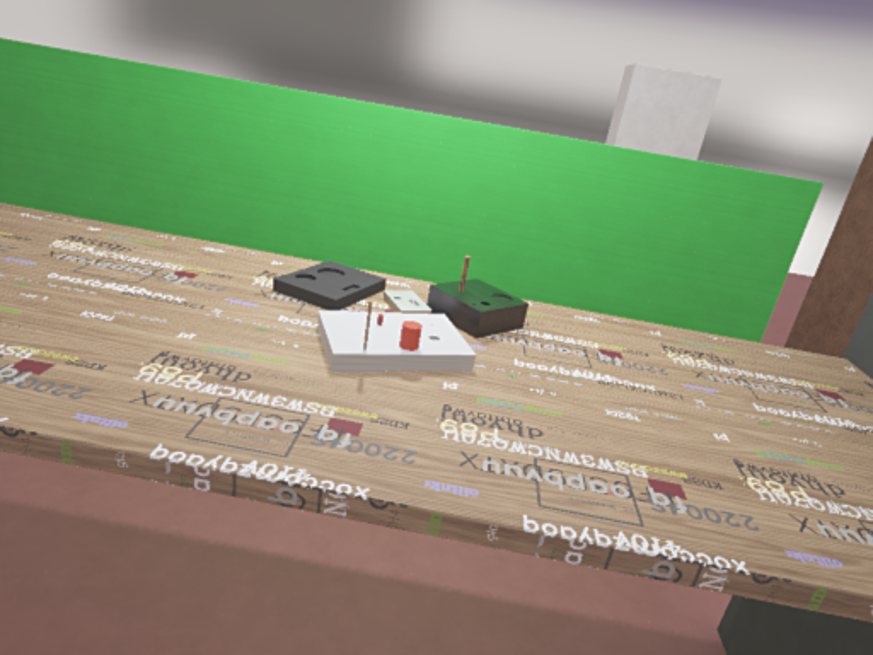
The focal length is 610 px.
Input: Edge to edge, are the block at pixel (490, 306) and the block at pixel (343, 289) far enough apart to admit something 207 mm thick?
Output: no
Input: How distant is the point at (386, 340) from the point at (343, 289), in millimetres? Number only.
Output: 210
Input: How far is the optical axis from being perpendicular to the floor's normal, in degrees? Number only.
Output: 22
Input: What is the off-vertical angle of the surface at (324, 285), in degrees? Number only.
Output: 89
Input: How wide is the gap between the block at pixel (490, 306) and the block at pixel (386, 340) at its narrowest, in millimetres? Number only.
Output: 29
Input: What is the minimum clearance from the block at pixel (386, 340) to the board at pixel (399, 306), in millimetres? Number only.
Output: 37
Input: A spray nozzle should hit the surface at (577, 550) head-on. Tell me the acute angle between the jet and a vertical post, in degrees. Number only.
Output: 89
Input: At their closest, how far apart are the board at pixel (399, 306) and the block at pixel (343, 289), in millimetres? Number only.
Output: 22
